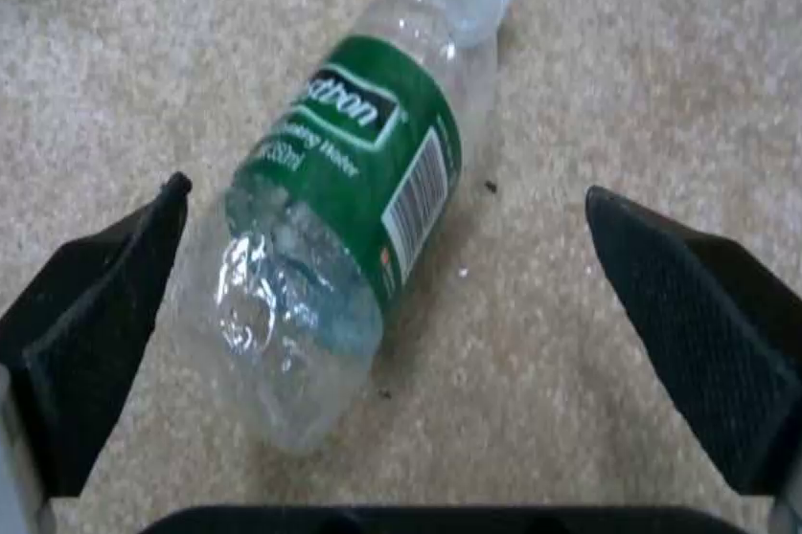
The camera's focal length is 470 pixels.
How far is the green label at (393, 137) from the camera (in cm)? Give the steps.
Physical size ≈ 5.4 cm
Edge pixels: (325, 222), (436, 85)
Apparent size = √((436 - 325)² + (222 - 85)²) = 176 px
Depth = focal length · physical size / apparent size = 470 · 5.4 / 176 = 14.4 cm
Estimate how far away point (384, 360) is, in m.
0.17
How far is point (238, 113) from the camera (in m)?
0.22
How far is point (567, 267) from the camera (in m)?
0.18
